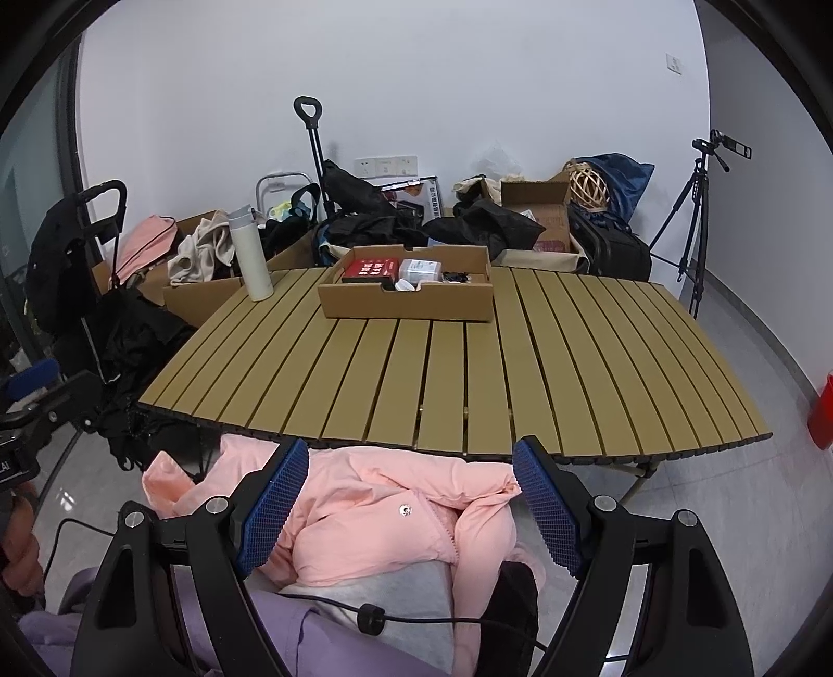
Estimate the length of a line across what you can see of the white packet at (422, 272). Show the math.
Physical size ~ 8.4 cm
Edges: (399, 271), (440, 274)
Size in the image = sqrt((440 - 399)**2 + (274 - 271)**2) = 41 px
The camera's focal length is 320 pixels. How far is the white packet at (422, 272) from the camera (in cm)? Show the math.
Depth = focal length * physical size / size in the image = 320 * 8.4 / 41 = 65.6 cm
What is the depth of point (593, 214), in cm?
94.0
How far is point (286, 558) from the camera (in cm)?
26.9
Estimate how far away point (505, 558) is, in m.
0.252
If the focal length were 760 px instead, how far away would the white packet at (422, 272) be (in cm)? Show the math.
Depth = focal length * physical size / size in the image = 760 * 8.4 / 41 = 155.7 cm
